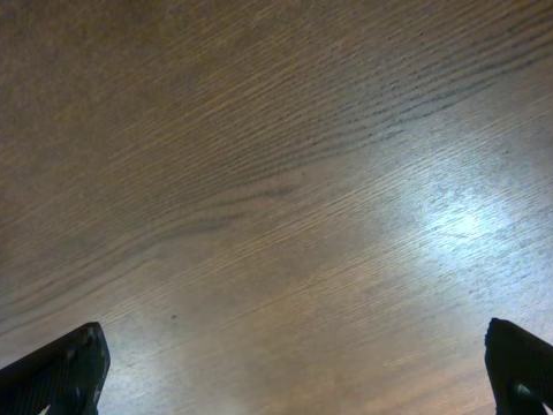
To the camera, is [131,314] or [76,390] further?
[131,314]

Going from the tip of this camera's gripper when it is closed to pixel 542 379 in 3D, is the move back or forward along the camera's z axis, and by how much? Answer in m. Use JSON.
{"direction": "back", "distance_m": 0.028}

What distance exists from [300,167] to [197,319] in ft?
0.46

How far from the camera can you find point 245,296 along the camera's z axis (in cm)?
27.5

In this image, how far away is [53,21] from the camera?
0.634ft

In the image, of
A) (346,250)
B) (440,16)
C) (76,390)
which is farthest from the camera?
(346,250)

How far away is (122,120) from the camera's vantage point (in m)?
0.22

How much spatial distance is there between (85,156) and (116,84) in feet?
0.16

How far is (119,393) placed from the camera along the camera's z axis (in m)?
0.32

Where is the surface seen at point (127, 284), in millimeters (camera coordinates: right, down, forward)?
(-105, 54, 266)

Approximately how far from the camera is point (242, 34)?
0.20m

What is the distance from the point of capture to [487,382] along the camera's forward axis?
3.38 inches

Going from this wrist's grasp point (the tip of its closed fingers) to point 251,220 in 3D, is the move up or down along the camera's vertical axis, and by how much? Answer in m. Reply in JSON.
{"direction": "up", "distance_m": 0.026}

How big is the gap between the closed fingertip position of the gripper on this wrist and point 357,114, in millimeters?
160

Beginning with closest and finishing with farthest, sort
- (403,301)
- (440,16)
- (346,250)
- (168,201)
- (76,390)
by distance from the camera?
(76,390), (440,16), (168,201), (346,250), (403,301)

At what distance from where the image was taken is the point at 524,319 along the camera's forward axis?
0.975 ft

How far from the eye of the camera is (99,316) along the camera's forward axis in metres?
0.28

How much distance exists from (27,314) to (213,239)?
151mm

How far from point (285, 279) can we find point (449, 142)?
143 millimetres

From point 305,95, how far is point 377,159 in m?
0.06

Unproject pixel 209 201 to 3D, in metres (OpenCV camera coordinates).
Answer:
(-0.043, -0.004, 0.241)

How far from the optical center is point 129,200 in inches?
9.38

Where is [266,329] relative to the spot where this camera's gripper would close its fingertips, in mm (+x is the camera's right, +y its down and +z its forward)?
(-10, 59, 195)

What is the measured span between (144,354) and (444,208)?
250mm

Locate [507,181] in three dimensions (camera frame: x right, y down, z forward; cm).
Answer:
(15.4, -1.7, 24.2)

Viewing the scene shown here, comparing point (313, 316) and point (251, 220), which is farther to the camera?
point (313, 316)

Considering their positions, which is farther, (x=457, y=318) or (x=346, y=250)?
(x=457, y=318)
